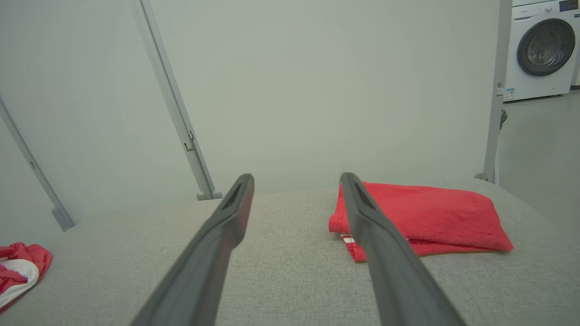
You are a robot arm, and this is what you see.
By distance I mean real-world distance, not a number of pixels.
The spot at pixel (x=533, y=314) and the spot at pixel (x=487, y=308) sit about 3.6 centimetres from each other.
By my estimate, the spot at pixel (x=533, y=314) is 18.3 centimetres from the camera.
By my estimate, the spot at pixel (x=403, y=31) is 53.5 centimetres from the camera.
